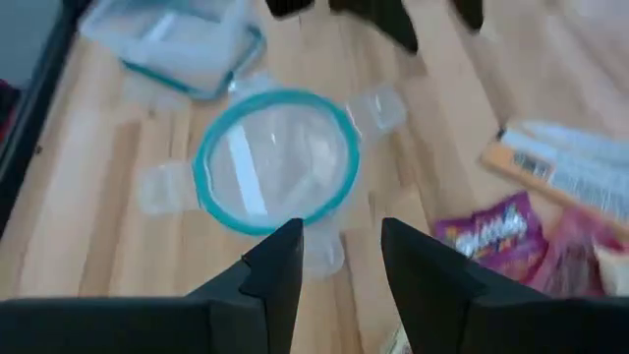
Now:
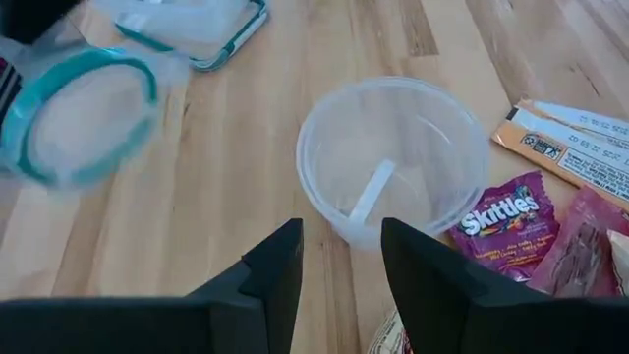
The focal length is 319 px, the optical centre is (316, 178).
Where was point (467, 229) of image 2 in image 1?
[461, 252]
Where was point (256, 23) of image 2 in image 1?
[254, 54]
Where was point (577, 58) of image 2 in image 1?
[562, 78]
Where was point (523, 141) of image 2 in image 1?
[512, 160]
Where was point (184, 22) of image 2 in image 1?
[186, 53]
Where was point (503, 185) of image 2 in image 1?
[493, 208]
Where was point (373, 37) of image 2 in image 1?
[367, 63]
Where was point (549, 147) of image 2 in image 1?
[537, 165]
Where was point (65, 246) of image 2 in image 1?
[80, 275]
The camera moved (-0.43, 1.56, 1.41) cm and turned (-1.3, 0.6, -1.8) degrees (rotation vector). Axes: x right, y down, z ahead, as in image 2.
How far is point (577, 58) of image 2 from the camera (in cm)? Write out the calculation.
In image 1: (562, 78)
Lens distortion: small
Corrected for the turn = (562, 78) rotated by (1.3, -0.6, 1.8) degrees = (562, 79)
Disparity in y = 79 - 58 = 21 px
Pixels from centre = 79 - 178 = -99 px
Depth = (focal length * move down - pixels from centre * move ahead) / disparity = (319 * 1.56 - (-99) * 1.41) / 21 = (497.64 - (-139.59)) / 21 = 637.23 / 21 = 30.3 cm
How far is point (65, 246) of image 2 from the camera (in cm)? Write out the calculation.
In image 1: (80, 275)
Lens distortion: small
Corrected for the turn = (80, 275) rotated by (1.3, -0.6, 1.8) degrees = (73, 260)
Disparity in y = 260 - 246 = 14 px
Pixels from centre = 260 - 178 = 82 px
Depth = (focal length * move down - pixels from centre * move ahead) / disparity = (319 * 1.56 - 82 * 1.41) / 14 = (497.64 - 115.62) / 14 = 382.02 / 14 = 27.3 cm
